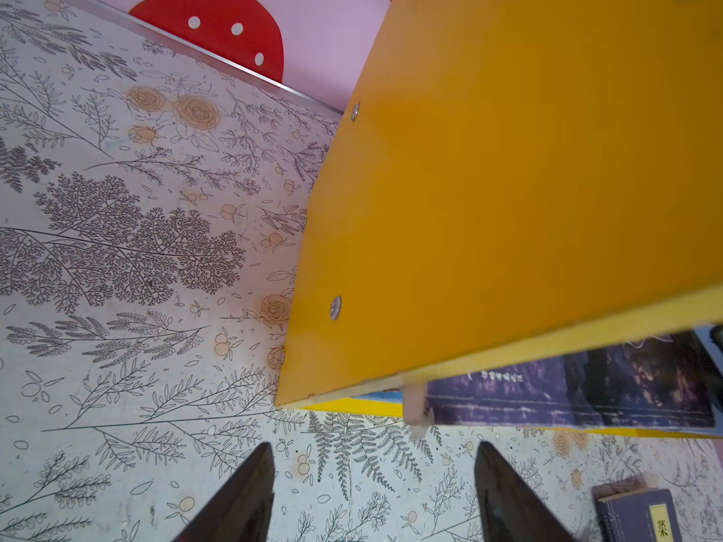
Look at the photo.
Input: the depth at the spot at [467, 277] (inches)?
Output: 2.5
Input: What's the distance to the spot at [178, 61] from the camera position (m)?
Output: 0.329
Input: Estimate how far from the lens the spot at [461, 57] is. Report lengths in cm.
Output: 8.9
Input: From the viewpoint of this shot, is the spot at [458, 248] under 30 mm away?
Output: no
